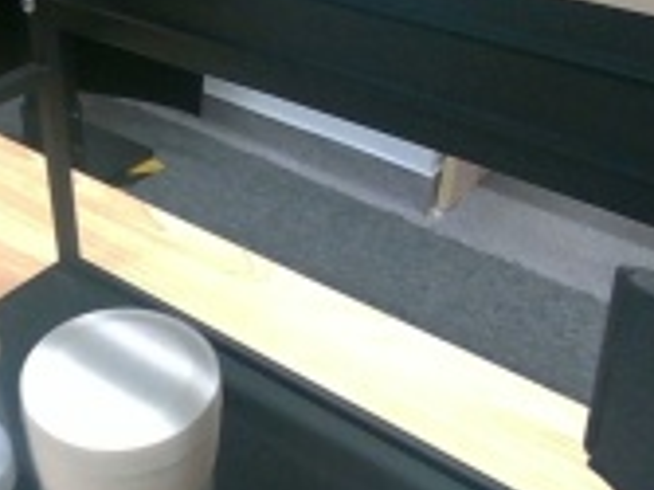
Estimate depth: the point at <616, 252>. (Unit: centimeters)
177.0 centimeters
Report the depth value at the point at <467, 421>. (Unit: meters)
0.442 meters
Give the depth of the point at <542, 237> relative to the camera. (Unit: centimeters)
178.7 centimeters
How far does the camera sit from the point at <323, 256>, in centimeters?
164.6 centimeters
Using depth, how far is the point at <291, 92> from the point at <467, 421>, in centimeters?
20.2 centimeters
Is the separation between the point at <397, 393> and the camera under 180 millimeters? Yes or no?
no
